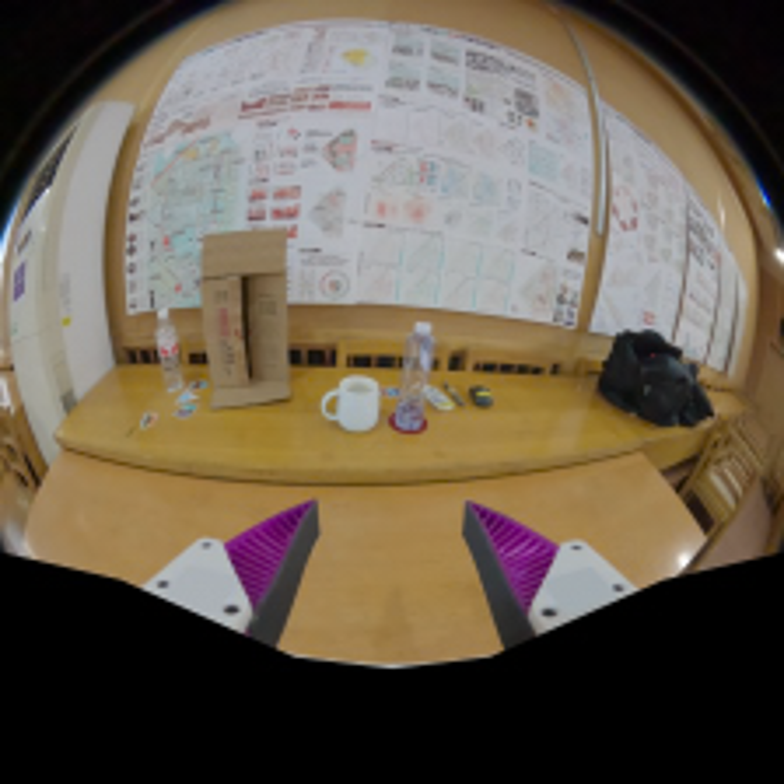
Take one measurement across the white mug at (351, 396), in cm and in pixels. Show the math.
Actual span: about 11.4 cm
Opposite edges: (351, 376), (351, 428)
Span in pixels = 428 - 376 = 52 px
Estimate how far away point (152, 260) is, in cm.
69.0
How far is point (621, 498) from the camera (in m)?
0.57
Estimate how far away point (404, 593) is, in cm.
38.4
